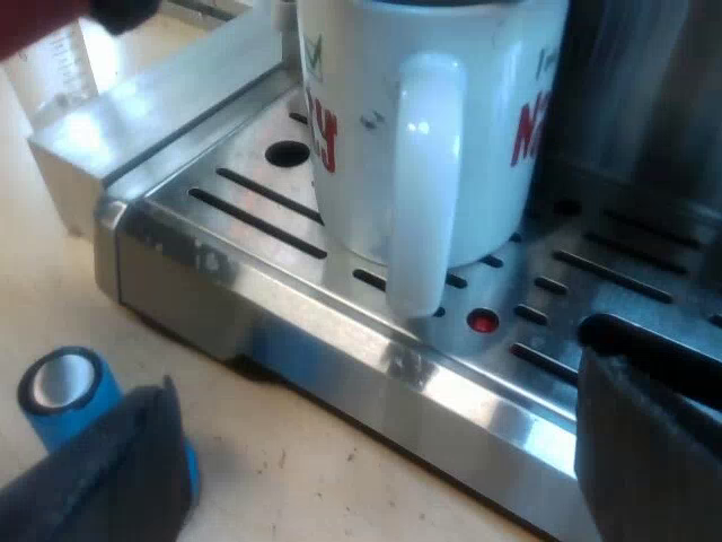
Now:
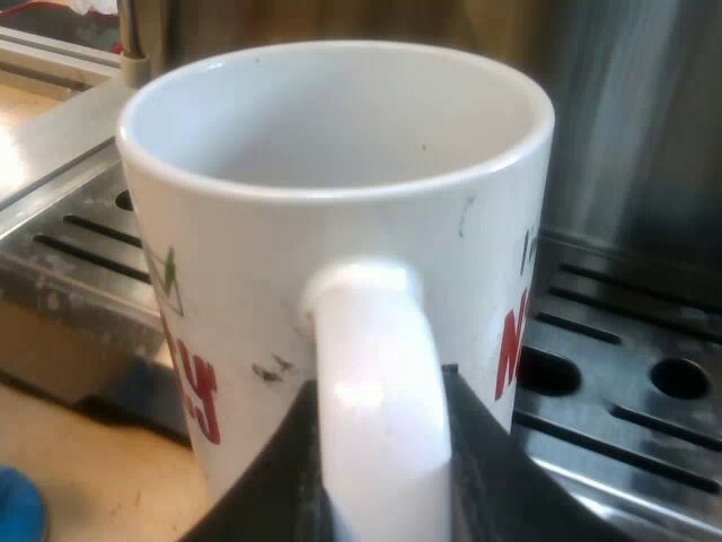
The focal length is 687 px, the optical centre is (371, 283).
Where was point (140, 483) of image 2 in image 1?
[283, 443]
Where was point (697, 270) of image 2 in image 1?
out of view
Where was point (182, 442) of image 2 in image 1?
[322, 405]
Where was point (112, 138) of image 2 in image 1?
[257, 80]
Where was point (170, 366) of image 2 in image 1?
[326, 342]
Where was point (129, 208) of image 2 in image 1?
[276, 161]
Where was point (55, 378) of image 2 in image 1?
[207, 334]
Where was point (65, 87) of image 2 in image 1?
[204, 14]
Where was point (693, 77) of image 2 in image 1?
out of view
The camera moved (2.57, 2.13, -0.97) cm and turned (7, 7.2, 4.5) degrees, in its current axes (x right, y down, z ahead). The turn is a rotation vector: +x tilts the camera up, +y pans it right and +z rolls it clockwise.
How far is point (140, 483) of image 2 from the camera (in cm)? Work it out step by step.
Same point in image 1: (283, 443)
Lens distortion: small
Without the rotation = (283, 443) rotated by (-7, -7.2, -4.5) degrees = (205, 550)
Parallax in y = 550 − 483 = 67 px
Pixels from centre = 550 − 283 = 267 px
Depth = (focal length × move down − pixels from centre × move ahead) / parallax = (687 × 2.13 − 267 × (-0.97)) / 67 = (1463.31 − (-258.99)) / 67 = 1722.3 / 67 = 25.7 cm
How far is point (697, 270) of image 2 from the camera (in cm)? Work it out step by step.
Same point in image 1: out of view, so can't triangulate
Depth by eye ≈ 26.2 cm
